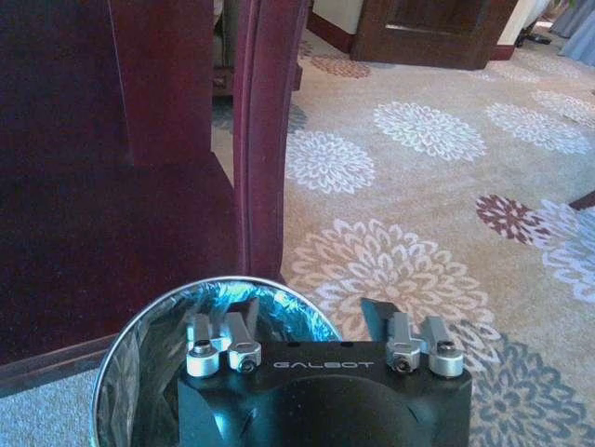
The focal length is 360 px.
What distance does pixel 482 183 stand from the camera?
114.7 centimetres

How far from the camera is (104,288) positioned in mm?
578

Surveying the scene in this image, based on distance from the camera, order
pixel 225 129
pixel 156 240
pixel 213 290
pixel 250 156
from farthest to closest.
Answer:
1. pixel 225 129
2. pixel 156 240
3. pixel 250 156
4. pixel 213 290

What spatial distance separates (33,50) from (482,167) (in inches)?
49.03

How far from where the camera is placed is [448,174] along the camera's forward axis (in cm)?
115.0

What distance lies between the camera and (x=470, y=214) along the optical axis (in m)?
1.009

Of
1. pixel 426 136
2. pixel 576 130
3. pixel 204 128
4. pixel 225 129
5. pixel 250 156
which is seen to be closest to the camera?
pixel 250 156

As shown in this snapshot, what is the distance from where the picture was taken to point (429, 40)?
1.861 meters

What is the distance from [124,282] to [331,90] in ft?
3.914

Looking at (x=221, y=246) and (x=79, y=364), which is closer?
(x=79, y=364)

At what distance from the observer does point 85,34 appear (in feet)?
2.043

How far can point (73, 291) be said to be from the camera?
0.567 m

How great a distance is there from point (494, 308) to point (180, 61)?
2.707 ft

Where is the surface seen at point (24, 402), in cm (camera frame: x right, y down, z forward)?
(-37.7, 24.7, 50.6)

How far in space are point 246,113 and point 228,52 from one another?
2.280 ft

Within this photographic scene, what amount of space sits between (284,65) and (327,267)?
0.455 m

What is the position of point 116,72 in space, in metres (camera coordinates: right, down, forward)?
(-0.334, -0.291, 0.682)

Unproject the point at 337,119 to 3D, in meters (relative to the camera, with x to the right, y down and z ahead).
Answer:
(0.156, -0.383, 1.308)

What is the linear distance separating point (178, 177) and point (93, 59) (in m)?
0.269

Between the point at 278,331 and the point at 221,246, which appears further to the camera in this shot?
the point at 221,246

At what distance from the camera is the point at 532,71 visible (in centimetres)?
225.5

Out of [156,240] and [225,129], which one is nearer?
[156,240]

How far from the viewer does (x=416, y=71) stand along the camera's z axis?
187.5 cm
